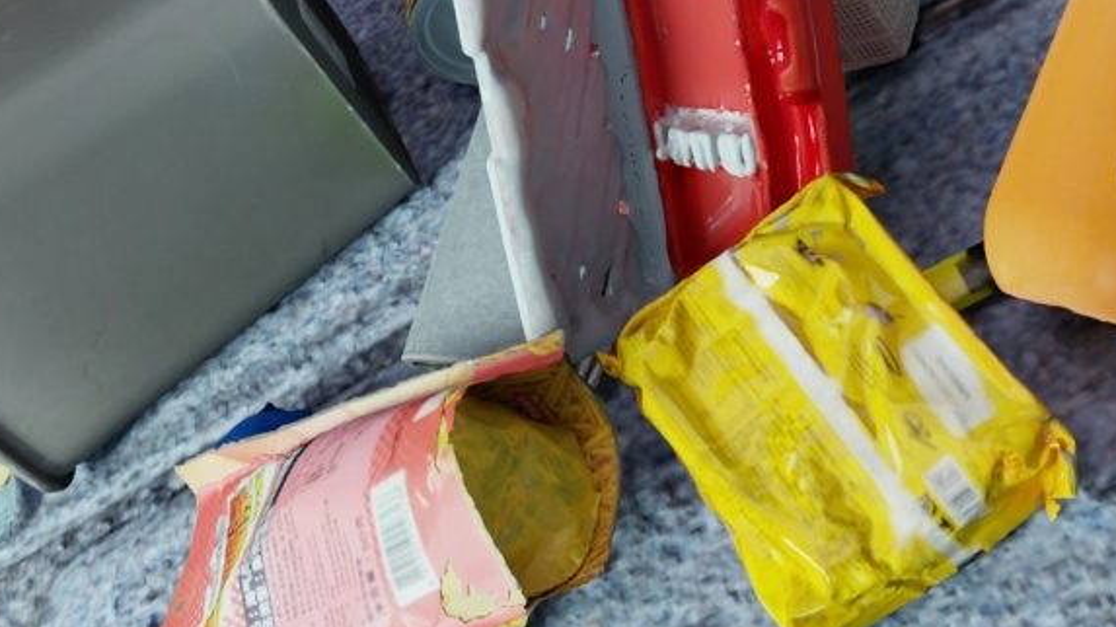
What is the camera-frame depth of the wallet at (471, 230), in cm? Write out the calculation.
Edge pixels: (480, 113), (408, 361)
True size parallel to the image plane ≈ 10.2 cm
Size in the image = √((480 - 408)² + (361 - 113)²) = 258 px
Focal length ≈ 1790 px
Distance = focal length × true size / size in the image = 1790 × 10.2 / 258 = 70.8 cm
